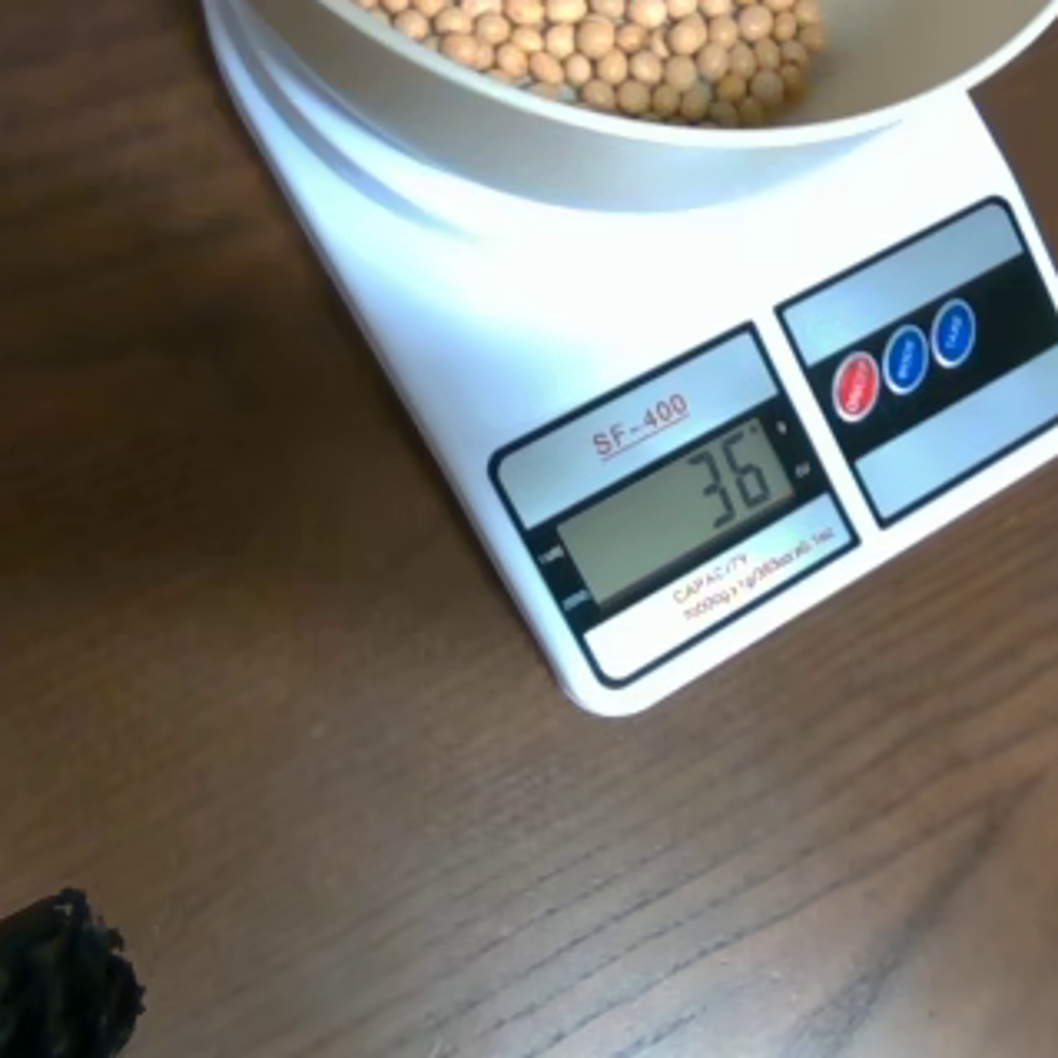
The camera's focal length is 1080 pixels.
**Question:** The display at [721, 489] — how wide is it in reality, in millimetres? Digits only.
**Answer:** 18

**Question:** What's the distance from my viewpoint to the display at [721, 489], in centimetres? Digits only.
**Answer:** 23.1

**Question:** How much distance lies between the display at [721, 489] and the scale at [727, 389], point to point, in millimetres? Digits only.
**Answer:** 22

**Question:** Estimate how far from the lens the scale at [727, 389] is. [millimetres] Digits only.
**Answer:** 232

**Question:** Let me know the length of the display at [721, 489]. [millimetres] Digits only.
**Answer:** 50

